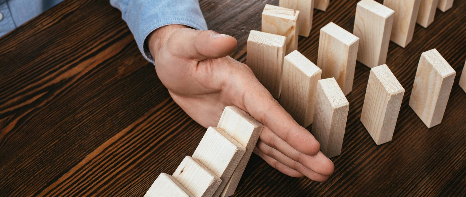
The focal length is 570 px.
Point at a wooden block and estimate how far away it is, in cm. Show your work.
Location: (382, 104)
Endpoints: (378, 144), (385, 64)
Size in pixels = √((385 - 378)² + (144 - 64)²) = 80 px
Physical size ≈ 7.7 cm
Distance = focal length · physical size / size in pixels = 570 · 7.7 / 80 = 54.9 cm
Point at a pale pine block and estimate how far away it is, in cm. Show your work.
Location: (329, 117)
Endpoints: (329, 78), (330, 157)
Size in pixels = √((330 - 329)² + (157 - 78)²) = 79 px
Physical size ≈ 7.3 cm
Distance = focal length · physical size / size in pixels = 570 · 7.3 / 79 = 52.7 cm
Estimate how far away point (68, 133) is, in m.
0.592
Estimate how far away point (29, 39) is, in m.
0.677
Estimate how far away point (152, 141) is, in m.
0.579
